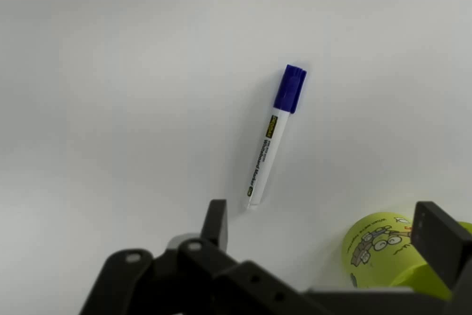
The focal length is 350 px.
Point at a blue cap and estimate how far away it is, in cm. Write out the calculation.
Pixel: (290, 89)
Edges: (283, 110), (297, 67)
Span in pixels = sqrt((297 - 283)^2 + (110 - 67)^2) = 45 px
Physical span: about 3.7 cm
Distance = focal length * physical span / span in pixels = 350 * 3.7 / 45 = 28.8 cm
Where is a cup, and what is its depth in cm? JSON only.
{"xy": [384, 263], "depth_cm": 27.1}
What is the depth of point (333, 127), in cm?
31.5
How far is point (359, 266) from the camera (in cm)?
29.9
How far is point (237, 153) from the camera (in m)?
0.317
